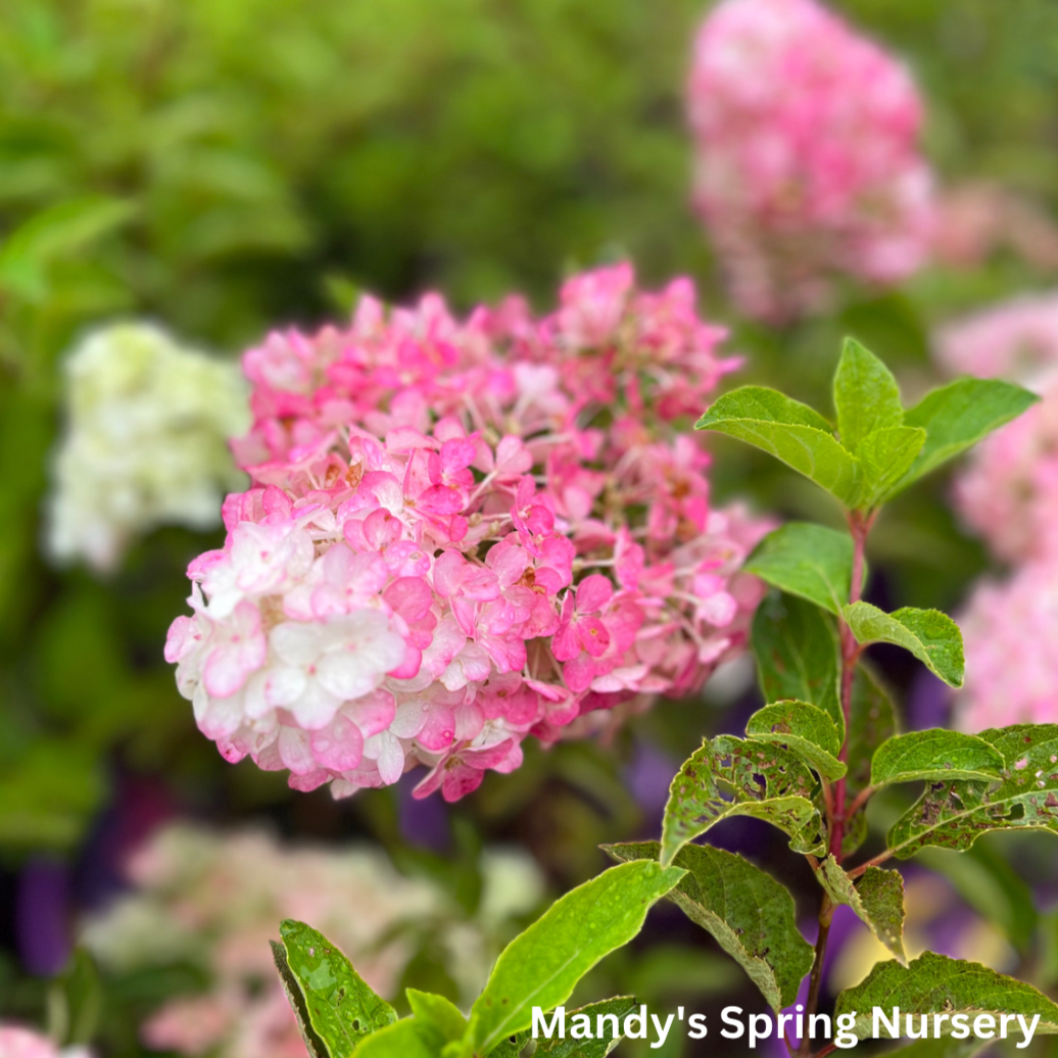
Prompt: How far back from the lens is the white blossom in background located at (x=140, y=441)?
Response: Approx. 774 mm

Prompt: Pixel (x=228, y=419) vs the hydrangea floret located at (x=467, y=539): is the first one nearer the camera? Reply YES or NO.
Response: NO

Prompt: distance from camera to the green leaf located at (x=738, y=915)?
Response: Approx. 476 mm

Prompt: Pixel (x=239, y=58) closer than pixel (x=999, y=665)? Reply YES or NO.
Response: NO

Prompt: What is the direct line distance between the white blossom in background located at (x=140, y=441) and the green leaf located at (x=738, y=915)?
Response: Approx. 413 mm

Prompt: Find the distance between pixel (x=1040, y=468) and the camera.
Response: Approx. 837 mm

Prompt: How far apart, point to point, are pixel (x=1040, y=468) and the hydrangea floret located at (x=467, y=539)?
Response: Approx. 456 mm

